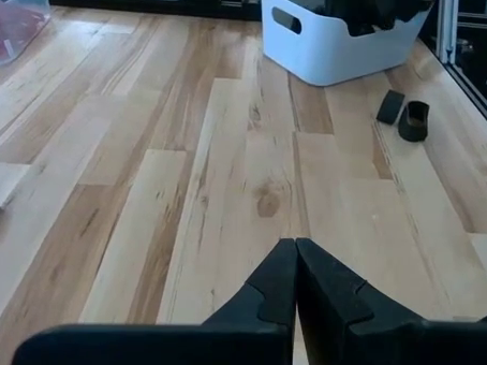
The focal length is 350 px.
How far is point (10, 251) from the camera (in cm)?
22.6
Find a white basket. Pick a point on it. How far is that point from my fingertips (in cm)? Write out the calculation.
Where the fingertips would meet: at (298, 255), depth ≈ 11.0 cm
White basket: at (329, 57), depth ≈ 38.6 cm
Ahead = object depth - fingertip depth = 38.6 - 11.0 = 27.6 cm
Right of the fingertips ≈ 6.1 cm
Down from the fingertips ≈ -17.2 cm
Distance = √(ahead² + right² + down²) = √(27.6² + 6.1² + (-17.2)²) = 33.1 cm
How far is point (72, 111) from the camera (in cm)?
34.3
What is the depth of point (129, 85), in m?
0.39
